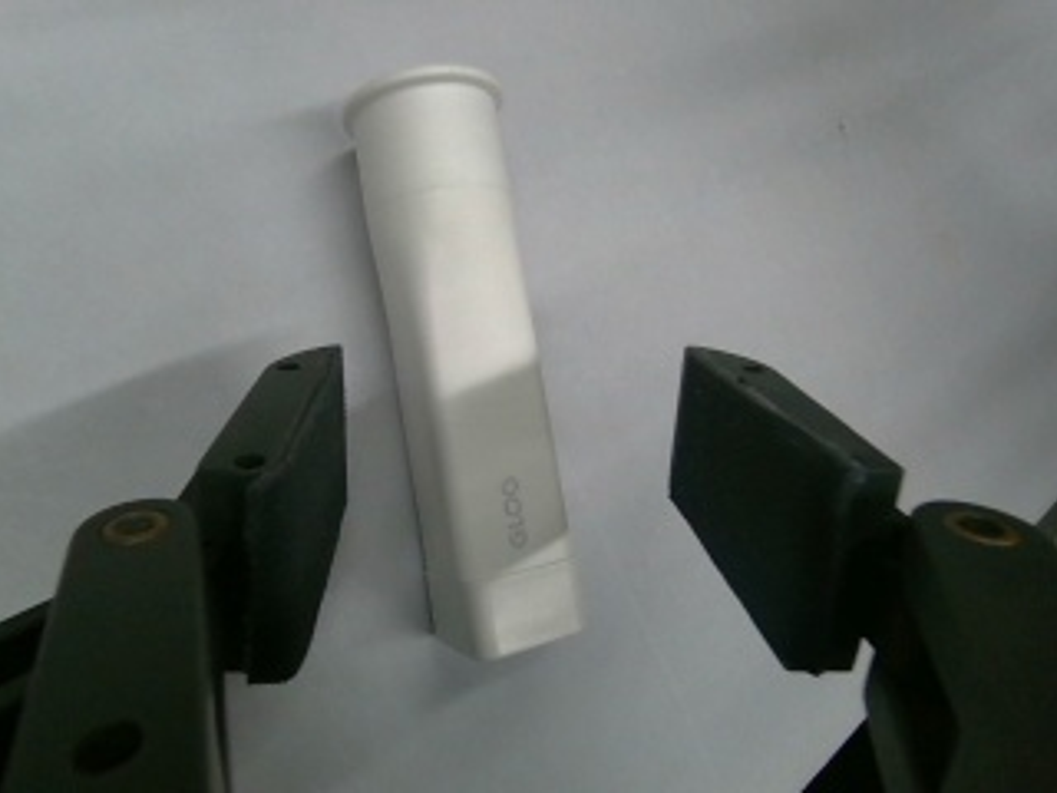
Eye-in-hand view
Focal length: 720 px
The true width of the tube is 2.3 centimetres.
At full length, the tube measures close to 9.0 centimetres.
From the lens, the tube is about 10.9 centimetres away.
